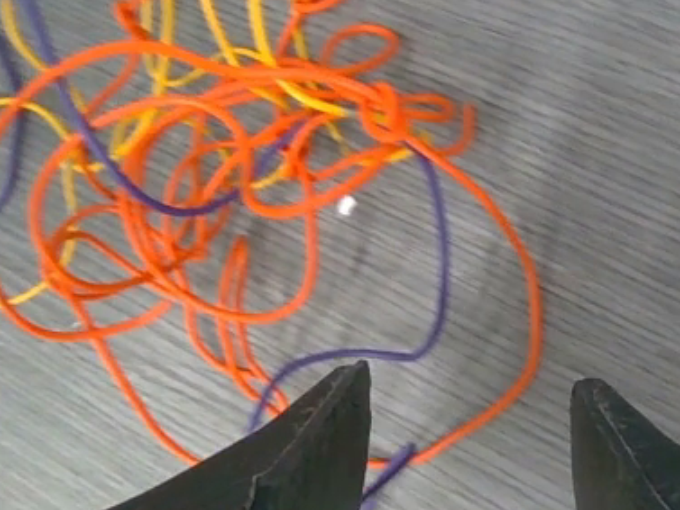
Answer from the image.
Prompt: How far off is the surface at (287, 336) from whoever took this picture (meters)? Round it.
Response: 0.20

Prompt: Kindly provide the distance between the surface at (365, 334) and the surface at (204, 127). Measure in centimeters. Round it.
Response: 7

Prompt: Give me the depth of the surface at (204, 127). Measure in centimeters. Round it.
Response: 21

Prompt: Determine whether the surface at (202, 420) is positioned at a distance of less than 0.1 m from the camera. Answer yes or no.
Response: No.

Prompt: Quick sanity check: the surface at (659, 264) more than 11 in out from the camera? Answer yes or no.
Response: No.

